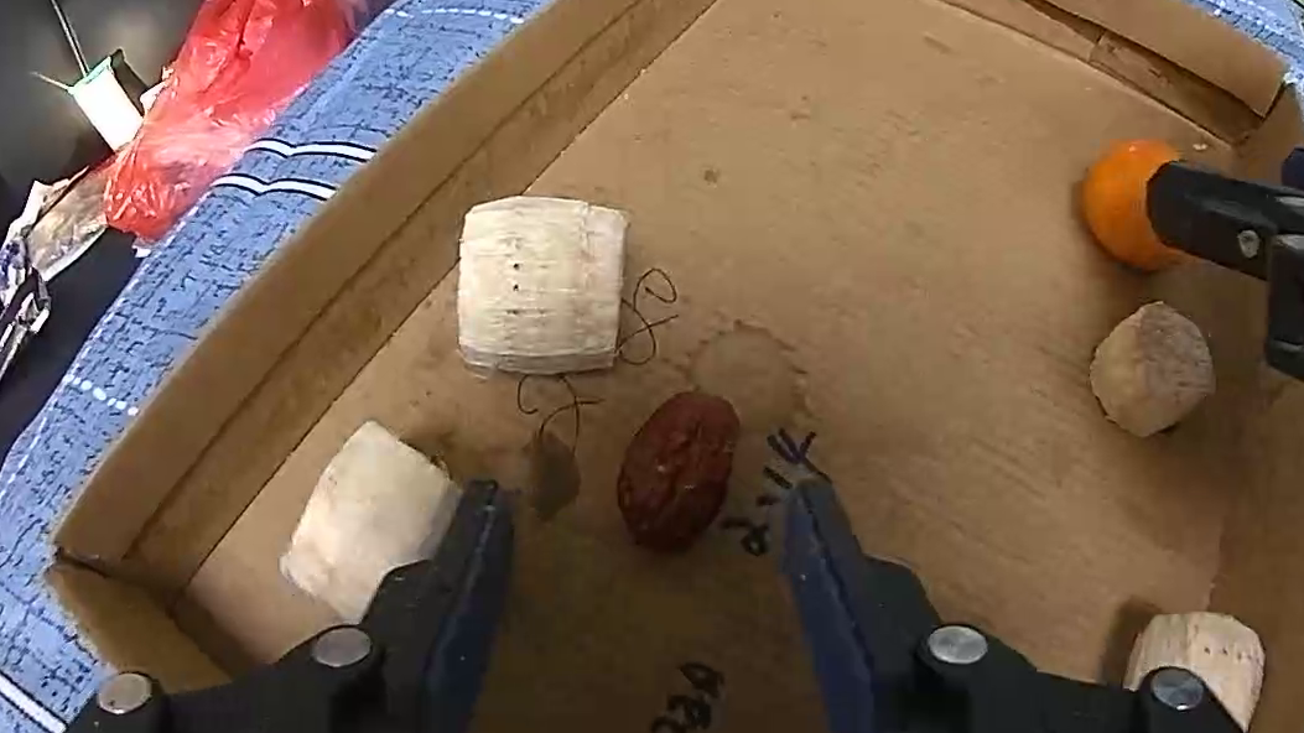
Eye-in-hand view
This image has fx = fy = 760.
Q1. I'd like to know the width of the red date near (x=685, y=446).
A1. 19 mm

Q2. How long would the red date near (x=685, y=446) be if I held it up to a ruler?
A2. 30 mm

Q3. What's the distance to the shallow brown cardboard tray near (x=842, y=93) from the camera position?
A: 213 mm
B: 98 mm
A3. A

